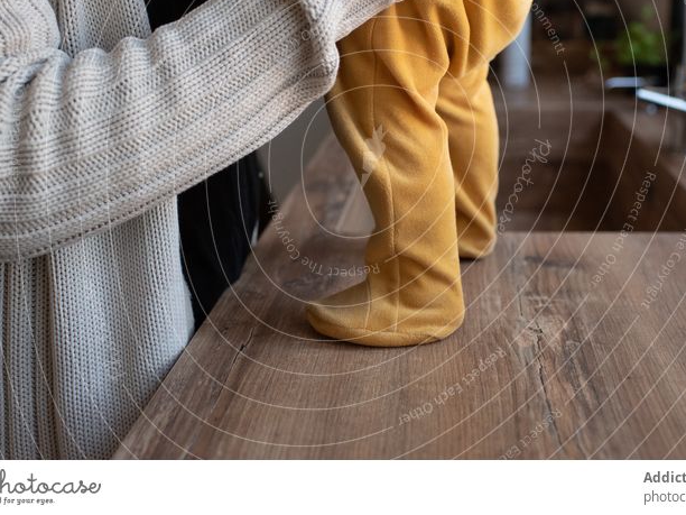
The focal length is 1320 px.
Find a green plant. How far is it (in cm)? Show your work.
Pixel: (637, 44)
Edges: (596, 61), (663, 33)
Size in the image = sqrt((663 - 596)^2 + (61 - 33)^2) = 73 px
Actual size: about 11.1 cm
Distance = focal length * actual size / size in the image = 1320 * 11.1 / 73 = 200.7 cm
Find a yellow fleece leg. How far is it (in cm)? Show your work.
Pixel: (397, 196)
Edges: (386, 17), (401, 345)
Size in the image = sqrt((401 - 386)^2 + (345 - 17)^2) = 328 px
Actual size: about 26.5 cm
Distance = focal length * actual size / size in the image = 1320 * 26.5 / 328 = 106.6 cm
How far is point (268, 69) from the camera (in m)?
0.99
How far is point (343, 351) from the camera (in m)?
1.09
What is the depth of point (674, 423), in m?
1.00
